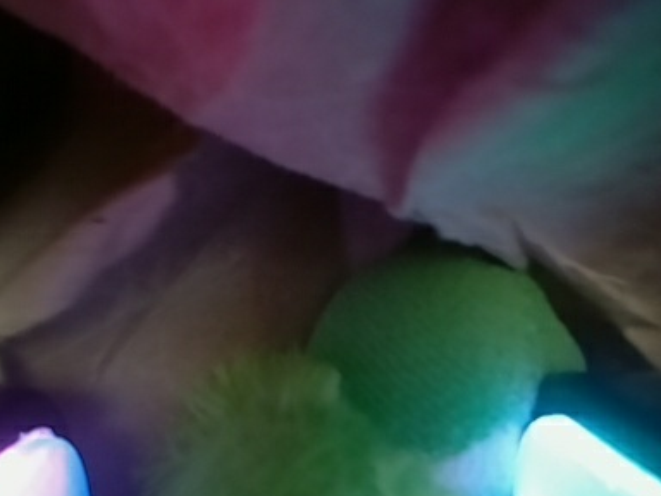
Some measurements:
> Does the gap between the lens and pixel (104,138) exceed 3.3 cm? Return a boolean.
True
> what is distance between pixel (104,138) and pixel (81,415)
3.8 cm.
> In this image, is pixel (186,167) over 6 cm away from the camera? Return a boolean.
True
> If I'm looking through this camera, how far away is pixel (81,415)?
7.3 cm.
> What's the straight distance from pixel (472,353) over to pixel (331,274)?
2.2 cm.
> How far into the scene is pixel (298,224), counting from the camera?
8.2 cm.
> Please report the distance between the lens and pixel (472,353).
7.6 cm.
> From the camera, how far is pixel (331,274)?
8.2 cm.
